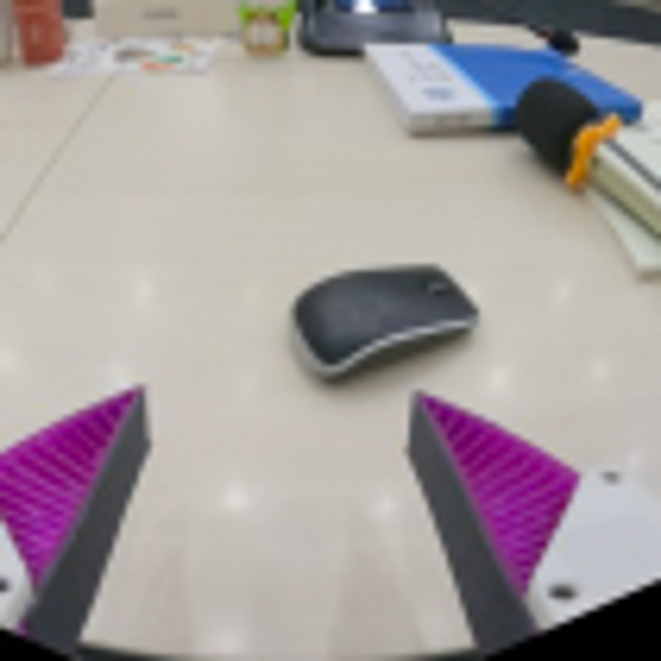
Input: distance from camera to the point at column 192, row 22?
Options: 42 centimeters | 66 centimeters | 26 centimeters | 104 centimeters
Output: 66 centimeters
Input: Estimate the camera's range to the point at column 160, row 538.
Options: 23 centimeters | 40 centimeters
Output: 23 centimeters
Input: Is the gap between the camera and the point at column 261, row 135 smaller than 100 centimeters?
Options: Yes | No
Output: Yes
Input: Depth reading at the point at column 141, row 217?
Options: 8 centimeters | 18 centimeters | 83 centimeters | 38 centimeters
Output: 38 centimeters
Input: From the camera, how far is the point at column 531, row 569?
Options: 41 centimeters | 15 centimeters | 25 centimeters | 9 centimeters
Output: 9 centimeters
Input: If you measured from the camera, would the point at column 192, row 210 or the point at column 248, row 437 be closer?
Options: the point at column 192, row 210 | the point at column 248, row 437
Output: the point at column 248, row 437
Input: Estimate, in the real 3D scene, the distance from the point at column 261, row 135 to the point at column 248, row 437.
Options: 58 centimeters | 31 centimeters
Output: 31 centimeters
